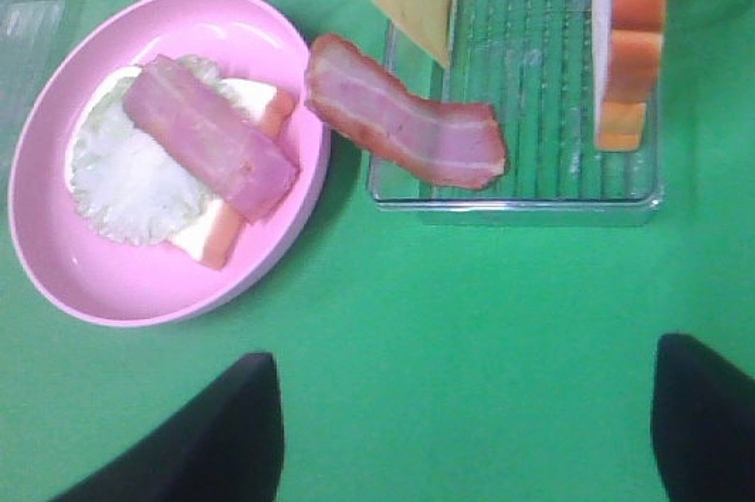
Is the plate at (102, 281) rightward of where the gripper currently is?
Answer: no
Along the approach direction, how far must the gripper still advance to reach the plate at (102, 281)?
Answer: approx. 27.5 cm
